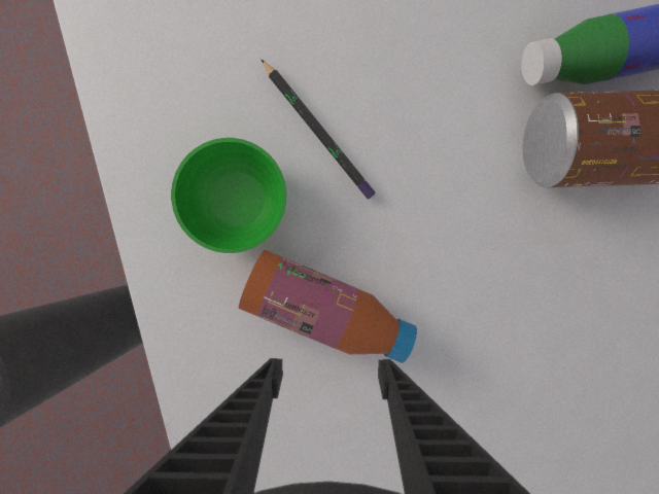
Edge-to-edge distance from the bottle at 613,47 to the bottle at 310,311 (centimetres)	20 centimeters
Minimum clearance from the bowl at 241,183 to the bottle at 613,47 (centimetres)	20 centimeters
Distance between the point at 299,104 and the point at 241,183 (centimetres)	8 centimeters
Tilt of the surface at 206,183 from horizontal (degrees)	43 deg
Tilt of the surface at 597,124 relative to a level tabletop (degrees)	6 deg
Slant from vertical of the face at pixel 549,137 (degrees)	0 deg
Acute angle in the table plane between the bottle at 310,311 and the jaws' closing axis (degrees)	22 deg
